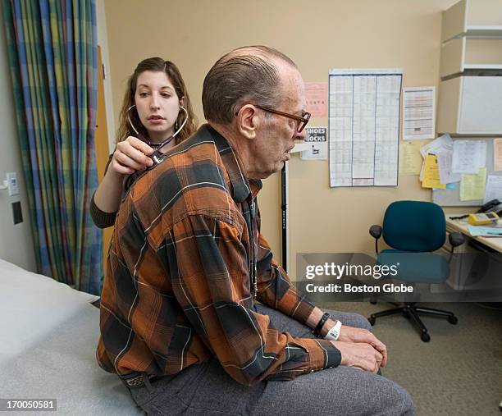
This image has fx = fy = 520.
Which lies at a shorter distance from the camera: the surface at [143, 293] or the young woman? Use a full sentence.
Between the surface at [143, 293] and the young woman, the lens is nearest to the surface at [143, 293].

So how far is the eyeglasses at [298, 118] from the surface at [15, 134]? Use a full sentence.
From the eyeglasses at [298, 118] to the surface at [15, 134] it is 1.07 m.

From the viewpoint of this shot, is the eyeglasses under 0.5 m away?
No.

